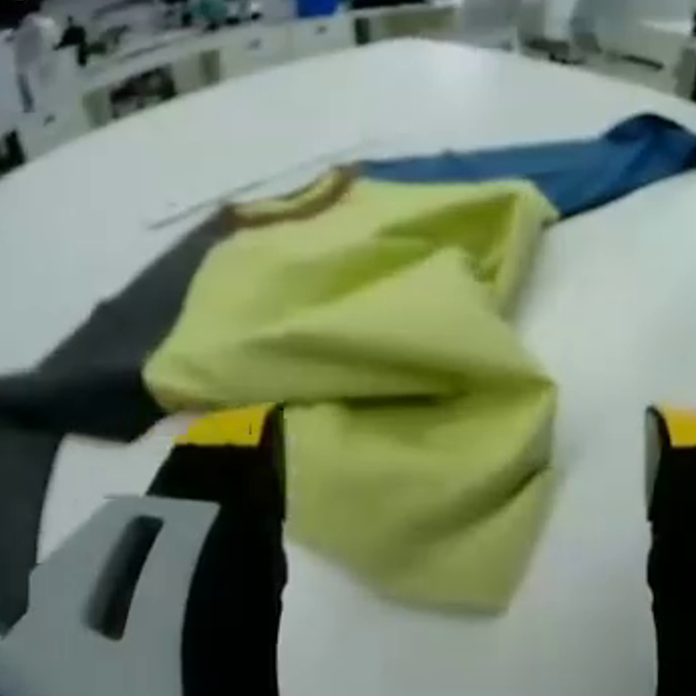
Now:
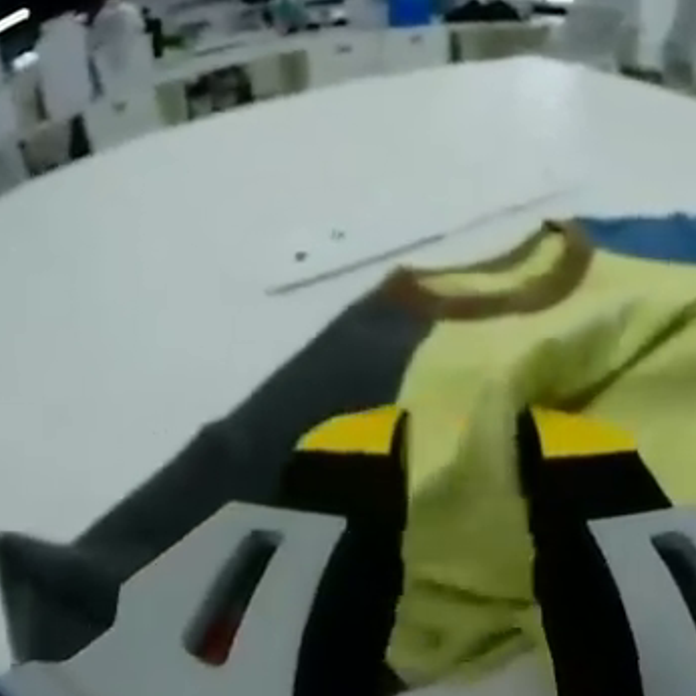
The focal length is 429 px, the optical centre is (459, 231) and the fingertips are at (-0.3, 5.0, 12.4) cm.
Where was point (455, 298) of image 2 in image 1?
[253, 217]
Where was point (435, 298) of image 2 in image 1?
[241, 218]
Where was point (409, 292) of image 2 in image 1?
[227, 217]
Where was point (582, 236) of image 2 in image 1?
[355, 171]
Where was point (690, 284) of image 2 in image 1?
[426, 196]
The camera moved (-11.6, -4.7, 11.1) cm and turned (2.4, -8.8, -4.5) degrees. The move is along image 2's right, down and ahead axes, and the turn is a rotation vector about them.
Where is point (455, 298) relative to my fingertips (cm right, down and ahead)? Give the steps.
In image 1: (253, 217)
Lens distortion: too large to triangulate
Estimated depth ≈ 23.5 cm
Right of the camera = (x − centre x) × depth ÷ focal length = (455 − 459) × 23.5 ÷ 429 = -0.2 cm
Down from the camera = (y − centre y) × depth ÷ focal length = (298 − 231) × 23.5 ÷ 429 = 3.7 cm
From the fingertips = (right, down, depth) − fingertips = (-0.2, 3.7, 23.5) − (-0.3, 5.0, 12.4) = (0.1, -1.3, 11.1) cm
Is that point where the fingertips would close? no
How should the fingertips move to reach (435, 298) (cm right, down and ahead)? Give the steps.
In image 1: (241, 218)
Lens distortion: too large to triangulate
Estimated depth ≈ 23.6 cm
Right of the camera = (x − centre x) × depth ÷ focal length = (435 − 459) × 23.6 ÷ 429 = -1.3 cm
Down from the camera = (y − centre y) × depth ÷ focal length = (298 − 231) × 23.6 ÷ 429 = 3.7 cm
From the fingertips = (right, down, depth) − fingertips = (-1.3, 3.7, 23.6) − (-0.3, 5.0, 12.4) = (-1.0, -1.3, 11.2) cm
Is that point where the fingertips would close? no
